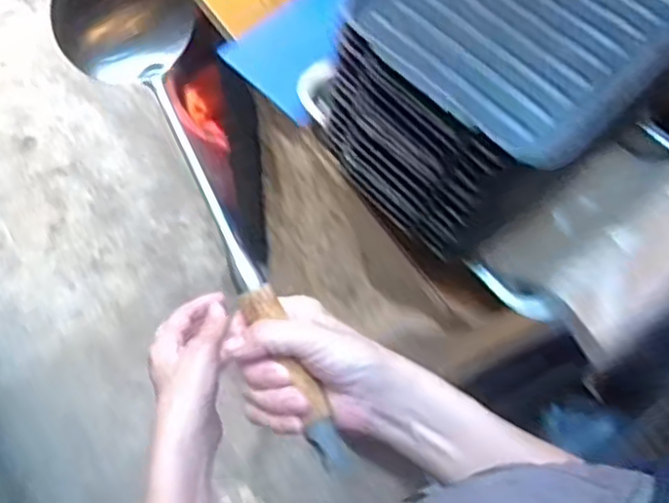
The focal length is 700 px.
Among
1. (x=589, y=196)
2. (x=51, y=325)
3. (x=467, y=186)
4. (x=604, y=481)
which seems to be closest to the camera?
(x=604, y=481)

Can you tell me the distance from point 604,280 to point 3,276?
1.162 meters

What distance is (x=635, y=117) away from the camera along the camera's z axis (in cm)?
77.6

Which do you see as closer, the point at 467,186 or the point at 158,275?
the point at 467,186

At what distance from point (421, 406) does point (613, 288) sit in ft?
0.999

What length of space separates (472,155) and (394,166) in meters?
0.094

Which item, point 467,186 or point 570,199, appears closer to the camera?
point 467,186

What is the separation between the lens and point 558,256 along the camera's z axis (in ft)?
2.233

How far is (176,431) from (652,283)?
0.448 metres

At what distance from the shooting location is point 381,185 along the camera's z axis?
0.655 m

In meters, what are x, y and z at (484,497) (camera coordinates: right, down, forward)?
(0.062, 0.105, 0.328)

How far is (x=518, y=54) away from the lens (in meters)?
0.568

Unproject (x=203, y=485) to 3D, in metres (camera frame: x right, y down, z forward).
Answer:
(-0.088, 0.153, 0.466)

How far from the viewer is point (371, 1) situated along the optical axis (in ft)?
1.857

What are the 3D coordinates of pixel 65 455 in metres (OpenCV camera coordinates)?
(-0.497, 0.376, 1.263)

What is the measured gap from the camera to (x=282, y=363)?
435mm

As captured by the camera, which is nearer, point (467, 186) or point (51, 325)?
point (467, 186)

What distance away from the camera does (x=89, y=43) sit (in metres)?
0.452

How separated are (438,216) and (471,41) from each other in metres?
0.146

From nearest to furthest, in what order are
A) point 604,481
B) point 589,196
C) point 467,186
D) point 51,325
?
point 604,481 → point 467,186 → point 589,196 → point 51,325

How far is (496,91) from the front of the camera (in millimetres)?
552

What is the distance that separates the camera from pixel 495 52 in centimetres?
56.6

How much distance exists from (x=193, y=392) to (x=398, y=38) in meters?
0.311
